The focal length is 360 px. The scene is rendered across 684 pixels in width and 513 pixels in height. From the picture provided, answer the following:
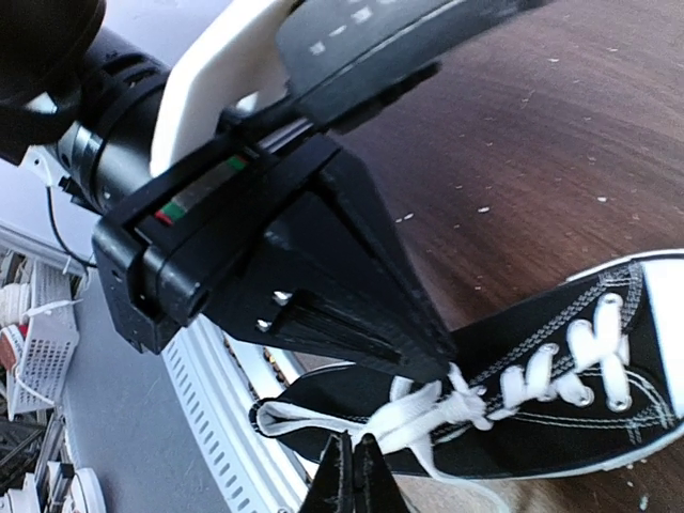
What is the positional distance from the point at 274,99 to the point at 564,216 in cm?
16.5

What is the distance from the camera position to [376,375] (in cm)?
17.4

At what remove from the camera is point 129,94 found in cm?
9.9

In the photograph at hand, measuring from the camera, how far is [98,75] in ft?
0.316

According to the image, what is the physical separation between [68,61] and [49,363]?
0.664m

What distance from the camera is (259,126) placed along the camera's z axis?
10.1 centimetres

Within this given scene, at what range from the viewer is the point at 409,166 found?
9.83 inches

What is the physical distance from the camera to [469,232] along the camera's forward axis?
209mm

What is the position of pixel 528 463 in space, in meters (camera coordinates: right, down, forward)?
(0.079, 0.092, 0.127)

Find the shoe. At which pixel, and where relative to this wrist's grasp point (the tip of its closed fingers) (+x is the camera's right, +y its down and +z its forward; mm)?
(556, 418), offset (88, 16, 35)

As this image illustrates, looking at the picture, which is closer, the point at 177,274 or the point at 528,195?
the point at 177,274

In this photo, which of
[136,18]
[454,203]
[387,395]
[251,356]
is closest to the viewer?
[387,395]

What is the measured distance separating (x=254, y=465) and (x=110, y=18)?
0.634 meters

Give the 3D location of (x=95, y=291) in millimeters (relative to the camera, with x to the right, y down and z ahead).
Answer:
(-445, 65, 532)

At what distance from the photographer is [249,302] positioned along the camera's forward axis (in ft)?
0.349

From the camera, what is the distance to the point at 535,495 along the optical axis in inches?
5.40

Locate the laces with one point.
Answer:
(428, 410)

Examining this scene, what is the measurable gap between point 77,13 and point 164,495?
38.8 cm

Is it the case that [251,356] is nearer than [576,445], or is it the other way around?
[576,445]
